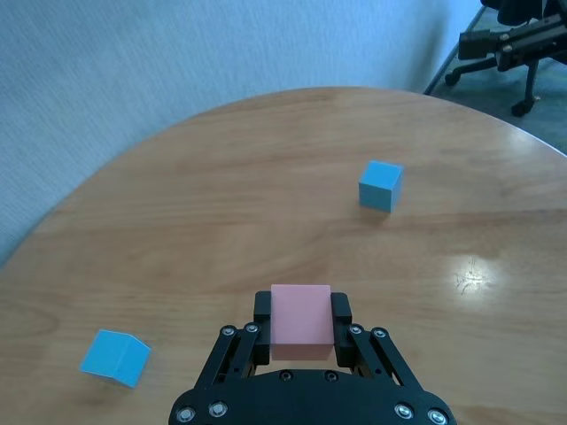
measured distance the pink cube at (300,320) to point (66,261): 0.307m
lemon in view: no
